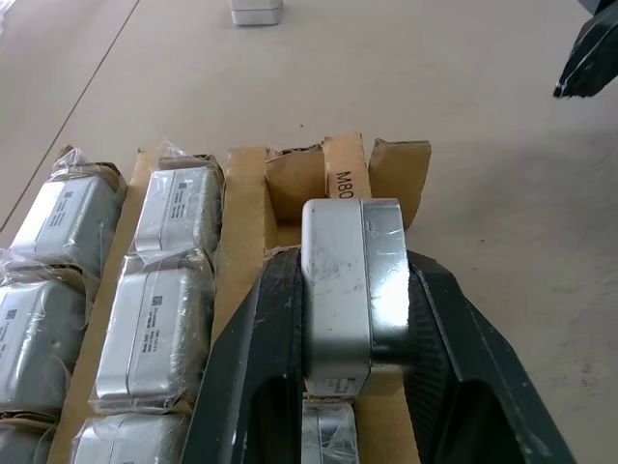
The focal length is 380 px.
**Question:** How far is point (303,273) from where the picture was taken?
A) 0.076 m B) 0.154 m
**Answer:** A)

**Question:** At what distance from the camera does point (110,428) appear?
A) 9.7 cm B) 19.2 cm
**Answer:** A)

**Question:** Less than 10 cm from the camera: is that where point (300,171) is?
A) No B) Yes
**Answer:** A)

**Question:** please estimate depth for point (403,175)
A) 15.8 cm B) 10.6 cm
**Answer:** A)

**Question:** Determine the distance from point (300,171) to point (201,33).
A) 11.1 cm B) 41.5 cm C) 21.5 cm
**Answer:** C)

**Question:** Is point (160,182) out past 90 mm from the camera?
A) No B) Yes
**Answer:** B)

